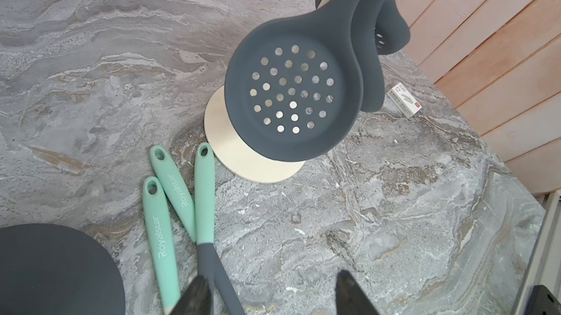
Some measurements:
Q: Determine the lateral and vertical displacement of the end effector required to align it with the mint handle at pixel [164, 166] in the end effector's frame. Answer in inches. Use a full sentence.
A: The alignment correction needed for the mint handle at pixel [164, 166] in gripper coordinates is 4.3 in left and 2.9 in down.
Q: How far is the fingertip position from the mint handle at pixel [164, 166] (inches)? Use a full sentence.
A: The separation between the fingertips and the mint handle at pixel [164, 166] measures 8.5 in.
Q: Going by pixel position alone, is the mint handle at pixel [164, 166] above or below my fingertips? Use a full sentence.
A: In the camera image, the mint handle at pixel [164, 166] is above the fingertips.
